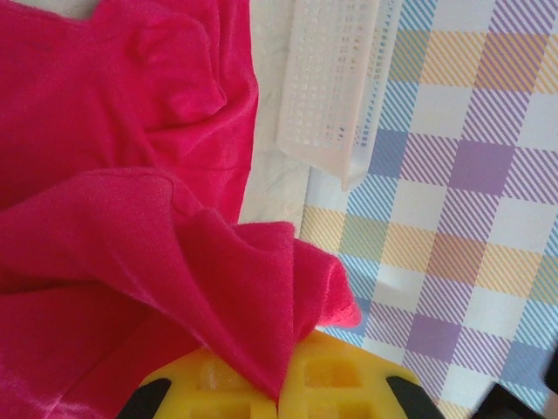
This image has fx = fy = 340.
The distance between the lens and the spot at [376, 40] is 22.6 in.
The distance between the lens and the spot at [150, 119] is 8.5 in.
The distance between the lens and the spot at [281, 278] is 3.0 in.
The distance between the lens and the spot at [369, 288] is 28.4 in.
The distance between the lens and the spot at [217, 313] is 2.9 in.
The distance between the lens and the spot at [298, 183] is 23.6 in.
